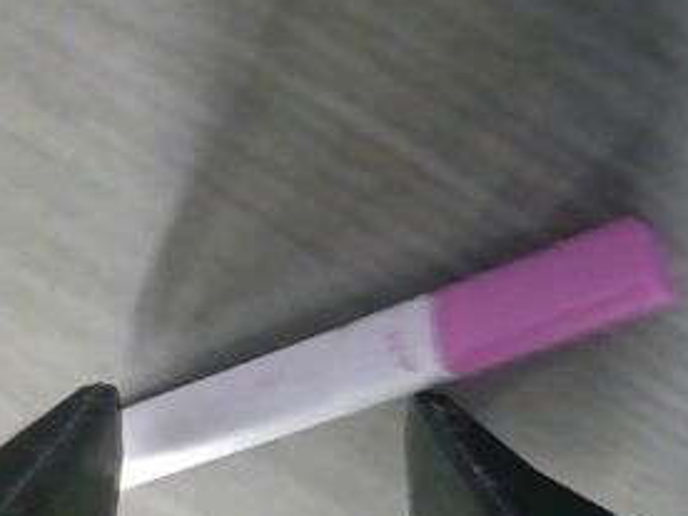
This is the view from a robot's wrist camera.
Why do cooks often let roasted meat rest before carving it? Resting helps the meat hold on to its juices when it is cut.
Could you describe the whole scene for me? A slim white object with a pink end lies diagonally across a grey surface with faint streaks. Two dark gripper fingertips reach in from the bottom of the frame, and soft shadows fall across the surface. The image is somewhat blurry.
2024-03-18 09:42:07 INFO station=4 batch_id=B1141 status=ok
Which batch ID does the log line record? B1141
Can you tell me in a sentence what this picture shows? A white marker-like object with a pink end lies on a greyish, streaked surface, with two dark gripper fingers at the bottom of the view.
Along the viewing direction, how far away is pixel x=529, y=31? Approximately 12.1cm.
How far does the camera sit from the purple-capped pen @ x=375, y=352? Approximately 14.5cm.
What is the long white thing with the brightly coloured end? It looks like a marker or pen with a pink cap.
